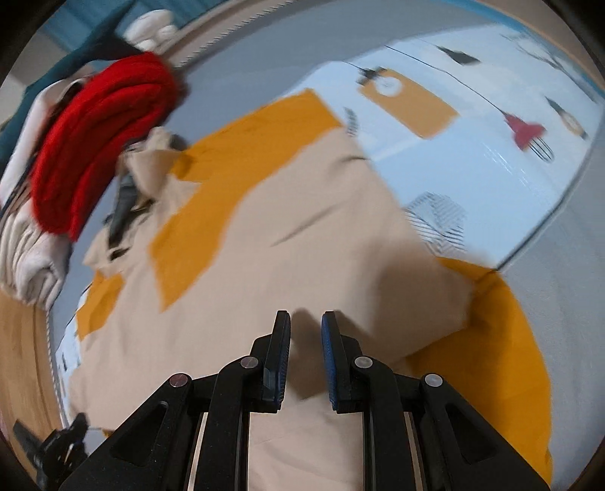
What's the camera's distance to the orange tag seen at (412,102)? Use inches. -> I'd say 6.6 in.
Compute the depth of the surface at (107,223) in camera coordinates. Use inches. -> That's 10.4 in.
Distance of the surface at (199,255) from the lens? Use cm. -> 17.9 cm from the camera.
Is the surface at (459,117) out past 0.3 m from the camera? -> no
